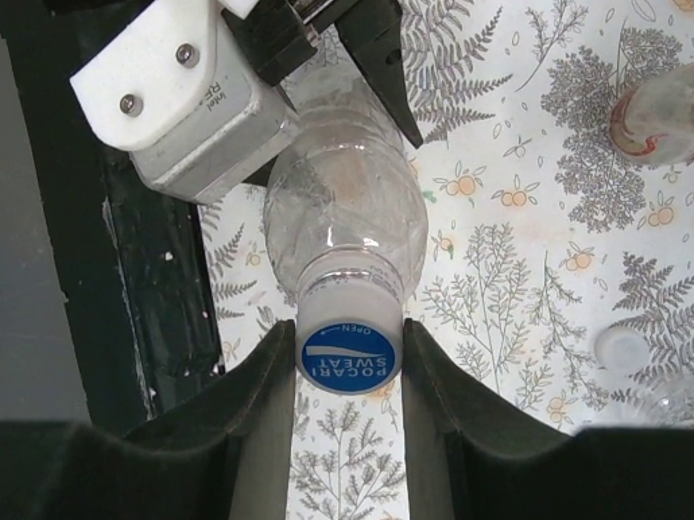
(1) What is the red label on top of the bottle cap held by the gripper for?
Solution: The label is blue, not red; it shows a brand name and the word OPEN.
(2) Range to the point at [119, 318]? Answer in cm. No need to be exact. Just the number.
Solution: 42
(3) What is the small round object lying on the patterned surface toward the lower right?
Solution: It looks like a loose white or translucent bottle cap.
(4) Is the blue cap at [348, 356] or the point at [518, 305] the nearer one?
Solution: blue cap at [348, 356]
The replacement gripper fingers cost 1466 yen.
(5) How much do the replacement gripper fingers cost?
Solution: The replacement gripper fingers cost 1466 yen.
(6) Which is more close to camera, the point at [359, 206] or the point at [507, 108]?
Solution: point at [359, 206]
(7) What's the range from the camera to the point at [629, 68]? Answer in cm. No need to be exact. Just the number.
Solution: 34
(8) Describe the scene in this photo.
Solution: Two dark gripper fingers close around the cap of a clear plastic bottle, while another robotic gripper is at the bottle's other end. The surface below is covered with a white cloth or sheet printed with ferns, branches and small orange fruits. More clear plastic items lie along the right side, and a dark edge runs down the left.
